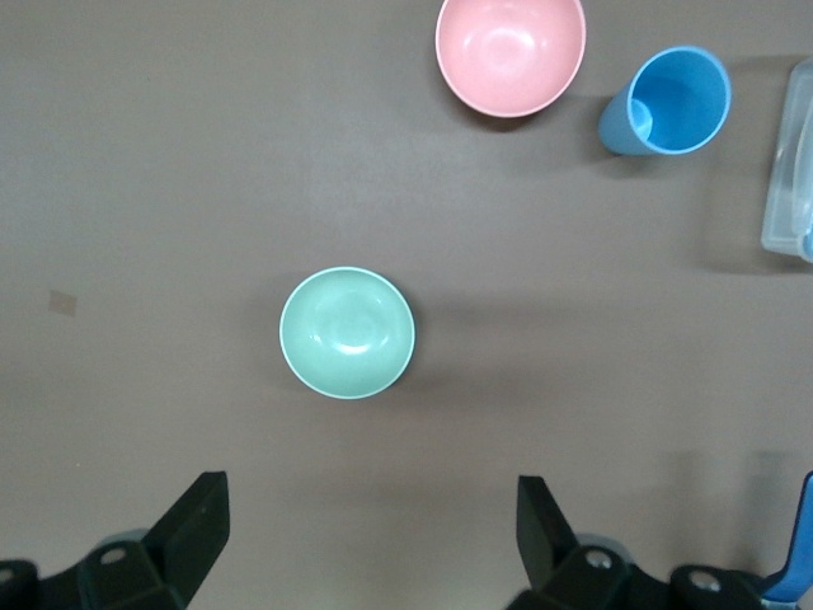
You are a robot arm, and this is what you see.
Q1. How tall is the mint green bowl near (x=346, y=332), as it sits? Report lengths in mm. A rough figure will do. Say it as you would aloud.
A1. Thirty-three millimetres.

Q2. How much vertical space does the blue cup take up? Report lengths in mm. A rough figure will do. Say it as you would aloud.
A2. One hundred three millimetres.

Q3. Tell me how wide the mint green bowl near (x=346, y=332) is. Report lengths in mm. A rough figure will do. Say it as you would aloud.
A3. One hundred forty millimetres.

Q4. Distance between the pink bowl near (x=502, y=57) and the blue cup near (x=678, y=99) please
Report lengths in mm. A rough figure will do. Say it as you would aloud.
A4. One hundred seventy millimetres.

